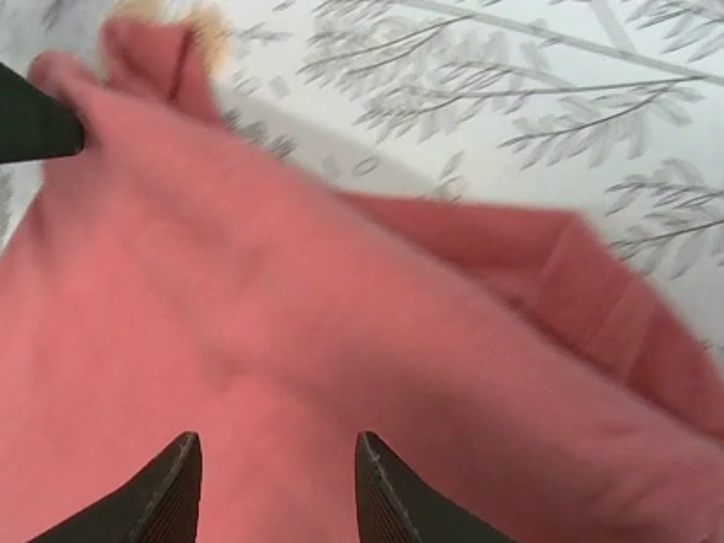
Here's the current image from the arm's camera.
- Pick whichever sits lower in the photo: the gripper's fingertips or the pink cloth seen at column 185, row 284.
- The gripper's fingertips.
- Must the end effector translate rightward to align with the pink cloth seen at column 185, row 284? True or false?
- False.
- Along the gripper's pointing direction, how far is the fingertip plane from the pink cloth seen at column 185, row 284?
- 0.071 m.
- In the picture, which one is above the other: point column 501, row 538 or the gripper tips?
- The gripper tips.
